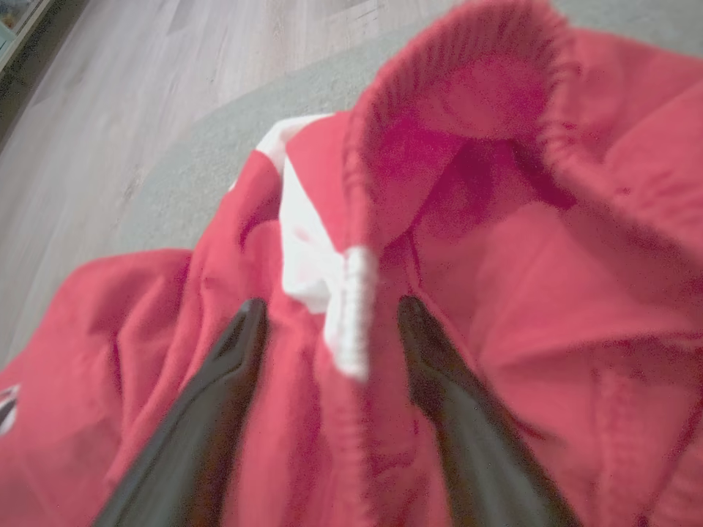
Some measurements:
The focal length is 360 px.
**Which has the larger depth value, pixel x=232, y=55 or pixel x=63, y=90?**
Pixel x=63, y=90

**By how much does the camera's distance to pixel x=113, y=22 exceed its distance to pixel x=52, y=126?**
About 33 centimeters

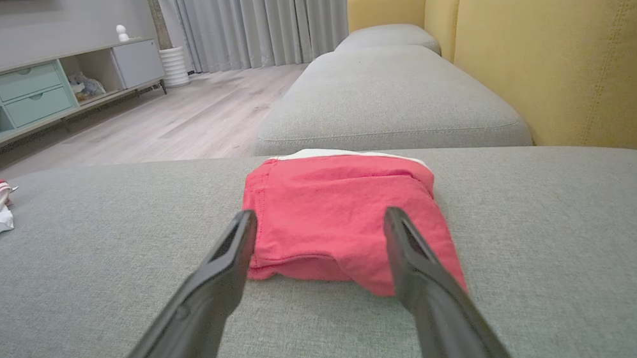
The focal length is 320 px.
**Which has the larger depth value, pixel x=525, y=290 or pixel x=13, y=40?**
Pixel x=13, y=40

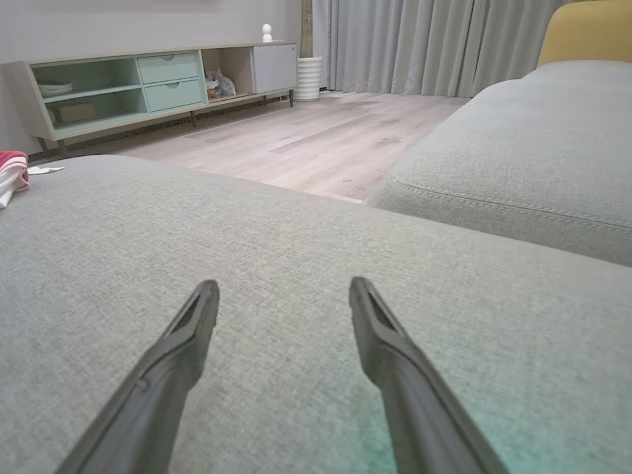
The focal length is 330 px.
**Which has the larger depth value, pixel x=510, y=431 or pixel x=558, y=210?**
Pixel x=558, y=210

